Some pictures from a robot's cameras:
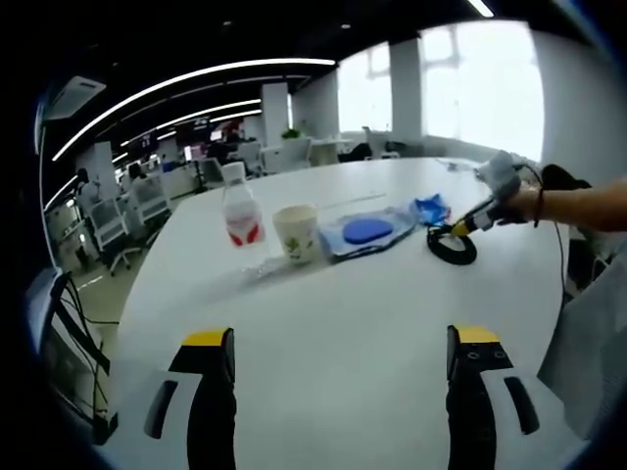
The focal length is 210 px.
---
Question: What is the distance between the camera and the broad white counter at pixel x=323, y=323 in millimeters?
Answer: About 236 millimeters

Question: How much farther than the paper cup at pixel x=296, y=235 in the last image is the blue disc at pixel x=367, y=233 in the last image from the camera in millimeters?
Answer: About 88 millimeters

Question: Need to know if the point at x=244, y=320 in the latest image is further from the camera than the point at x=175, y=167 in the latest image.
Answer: Nope

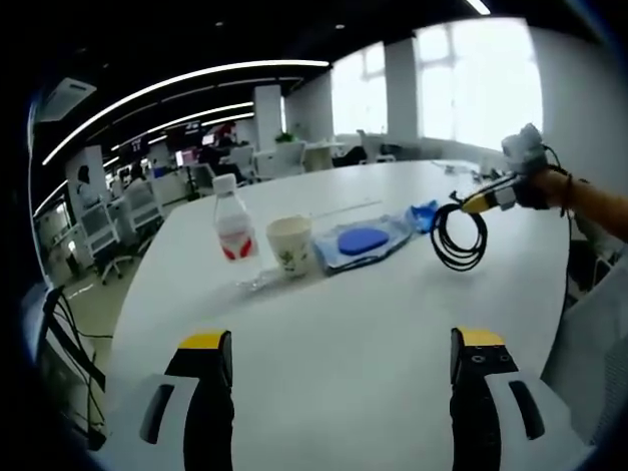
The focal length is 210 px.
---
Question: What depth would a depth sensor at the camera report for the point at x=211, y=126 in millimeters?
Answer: About 4923 millimeters

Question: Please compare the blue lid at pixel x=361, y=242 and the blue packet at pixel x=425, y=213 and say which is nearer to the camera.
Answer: The blue lid

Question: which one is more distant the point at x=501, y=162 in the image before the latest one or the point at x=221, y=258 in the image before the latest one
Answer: The point at x=221, y=258 in the image before the latest one

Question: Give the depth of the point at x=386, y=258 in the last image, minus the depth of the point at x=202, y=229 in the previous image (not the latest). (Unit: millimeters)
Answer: -132 millimeters

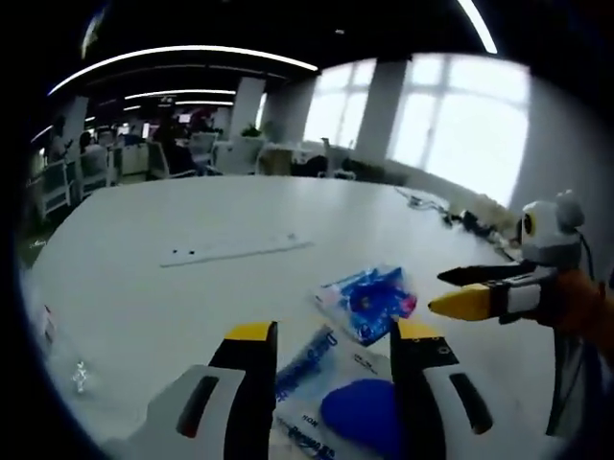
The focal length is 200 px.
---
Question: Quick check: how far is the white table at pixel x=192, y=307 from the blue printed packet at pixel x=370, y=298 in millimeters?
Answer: About 231 millimeters

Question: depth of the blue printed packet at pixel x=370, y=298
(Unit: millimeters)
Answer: About 260 millimeters

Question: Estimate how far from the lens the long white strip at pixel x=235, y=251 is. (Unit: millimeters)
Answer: About 318 millimeters

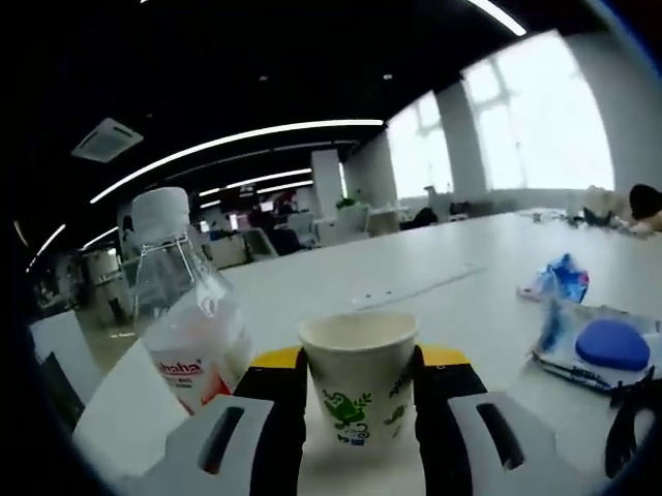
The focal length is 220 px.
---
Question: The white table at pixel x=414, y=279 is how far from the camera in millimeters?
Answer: About 400 millimeters

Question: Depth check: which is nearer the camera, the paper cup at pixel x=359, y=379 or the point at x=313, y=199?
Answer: The paper cup at pixel x=359, y=379

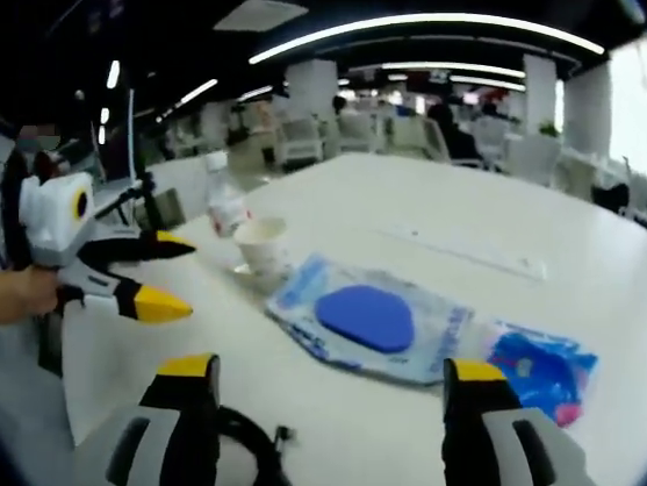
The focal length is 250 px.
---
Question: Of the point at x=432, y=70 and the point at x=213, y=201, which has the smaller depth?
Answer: The point at x=213, y=201

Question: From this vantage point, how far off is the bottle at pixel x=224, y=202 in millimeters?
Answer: About 305 millimeters

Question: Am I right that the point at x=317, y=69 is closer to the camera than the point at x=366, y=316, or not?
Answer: Nope

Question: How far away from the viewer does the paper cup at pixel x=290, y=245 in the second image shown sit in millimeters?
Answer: About 309 millimeters

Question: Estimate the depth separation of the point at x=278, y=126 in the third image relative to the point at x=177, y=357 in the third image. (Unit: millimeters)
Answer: About 4553 millimeters

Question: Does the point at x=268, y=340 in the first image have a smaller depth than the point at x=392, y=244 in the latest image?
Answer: Yep

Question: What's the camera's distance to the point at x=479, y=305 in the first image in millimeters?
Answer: About 230 millimeters

